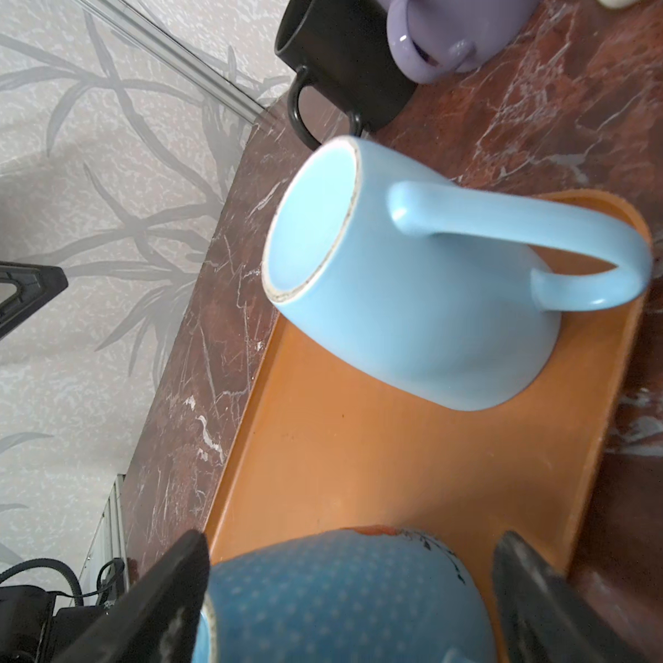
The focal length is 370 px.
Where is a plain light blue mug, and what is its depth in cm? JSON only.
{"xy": [404, 270], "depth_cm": 11.2}
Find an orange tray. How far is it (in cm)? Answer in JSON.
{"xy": [348, 452], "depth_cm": 23.2}
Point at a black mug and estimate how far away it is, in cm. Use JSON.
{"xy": [330, 42], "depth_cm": 26.6}
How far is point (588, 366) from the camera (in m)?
0.142
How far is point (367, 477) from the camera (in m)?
0.213
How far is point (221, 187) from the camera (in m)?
0.755
